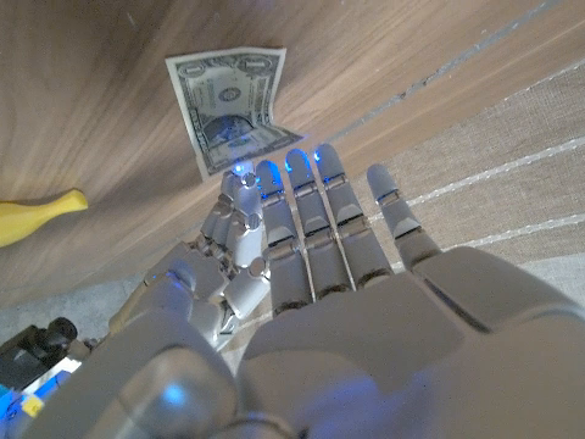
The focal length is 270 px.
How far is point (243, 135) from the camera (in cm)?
22.7
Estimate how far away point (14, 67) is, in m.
0.114
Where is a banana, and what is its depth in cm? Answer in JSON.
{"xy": [7, 226], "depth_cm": 20.1}
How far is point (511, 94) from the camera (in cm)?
44.7
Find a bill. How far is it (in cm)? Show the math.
Position in the image: (230, 103)
Opposite edges: (182, 119), (276, 91)
Apparent size = √((276 - 182)² + (119 - 91)²) = 98 px
Actual size ≈ 6.7 cm
Depth = focal length × actual size / apparent size = 270 × 6.7 / 98 = 18.5 cm
